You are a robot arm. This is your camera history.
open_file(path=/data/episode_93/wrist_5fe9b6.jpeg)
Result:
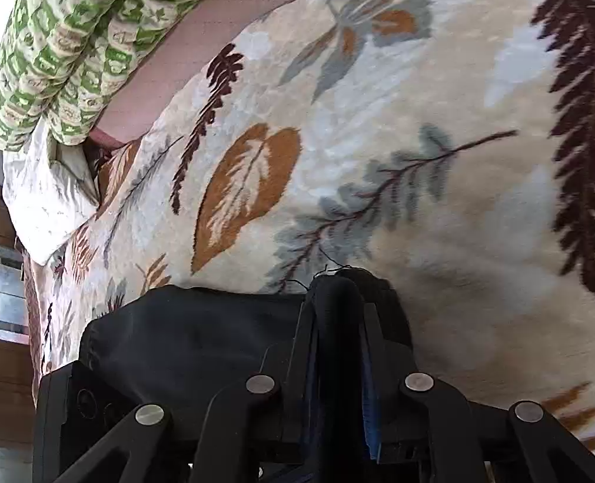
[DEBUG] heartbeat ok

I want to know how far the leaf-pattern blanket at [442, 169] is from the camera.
about 194 millimeters
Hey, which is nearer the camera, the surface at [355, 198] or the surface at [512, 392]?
the surface at [512, 392]
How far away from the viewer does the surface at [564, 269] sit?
about 140 millimeters
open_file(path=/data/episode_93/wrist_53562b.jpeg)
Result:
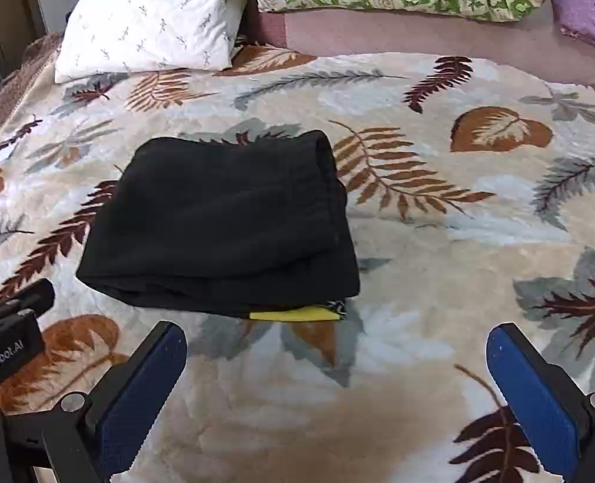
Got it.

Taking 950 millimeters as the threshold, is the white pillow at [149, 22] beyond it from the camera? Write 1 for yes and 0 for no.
0
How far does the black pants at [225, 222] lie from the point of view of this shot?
about 238 millimeters
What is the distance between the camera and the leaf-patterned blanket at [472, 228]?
about 275 millimeters
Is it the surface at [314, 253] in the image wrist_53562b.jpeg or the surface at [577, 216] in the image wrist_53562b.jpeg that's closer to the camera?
the surface at [314, 253] in the image wrist_53562b.jpeg
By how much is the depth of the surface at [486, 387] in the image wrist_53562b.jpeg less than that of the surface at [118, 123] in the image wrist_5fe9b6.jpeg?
362 millimeters
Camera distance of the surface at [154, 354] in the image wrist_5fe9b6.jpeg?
about 336 millimeters
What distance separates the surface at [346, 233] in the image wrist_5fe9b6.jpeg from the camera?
about 229 millimeters
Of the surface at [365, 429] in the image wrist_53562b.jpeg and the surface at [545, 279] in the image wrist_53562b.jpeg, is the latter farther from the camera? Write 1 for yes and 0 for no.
1
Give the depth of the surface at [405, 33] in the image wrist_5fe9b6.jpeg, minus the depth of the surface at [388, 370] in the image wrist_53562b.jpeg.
33 millimeters
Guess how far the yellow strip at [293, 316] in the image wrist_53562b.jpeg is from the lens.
about 237 millimeters
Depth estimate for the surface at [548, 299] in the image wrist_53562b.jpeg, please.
about 221 millimeters
